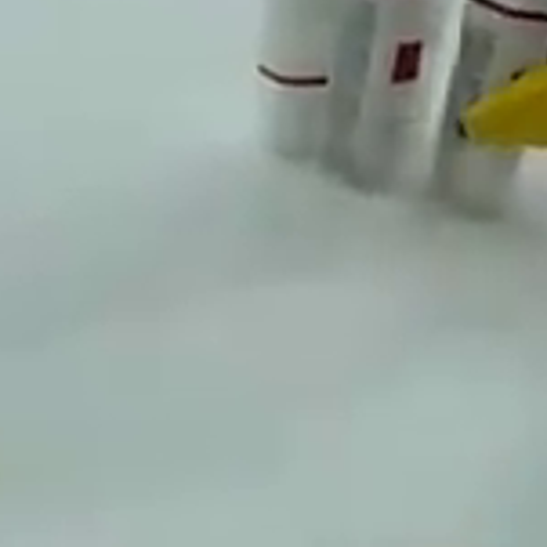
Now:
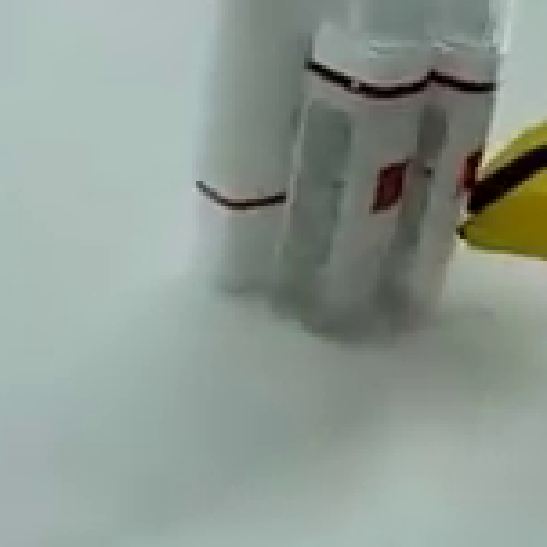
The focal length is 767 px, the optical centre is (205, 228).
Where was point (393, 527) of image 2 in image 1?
[403, 299]
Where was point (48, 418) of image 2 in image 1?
[138, 217]
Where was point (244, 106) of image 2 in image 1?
[296, 4]
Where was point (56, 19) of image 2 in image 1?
out of view
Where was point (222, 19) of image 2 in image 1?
out of view
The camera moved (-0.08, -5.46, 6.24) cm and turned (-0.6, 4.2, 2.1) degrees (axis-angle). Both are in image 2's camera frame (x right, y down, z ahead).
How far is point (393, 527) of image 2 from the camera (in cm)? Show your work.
Match in image 1: (403, 299)
Lens distortion: too large to triangulate
Depth by eye ≈ 17.2 cm
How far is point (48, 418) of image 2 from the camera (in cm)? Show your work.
Match in image 1: (138, 217)
Lens distortion: too large to triangulate
Depth by eye ≈ 19.2 cm
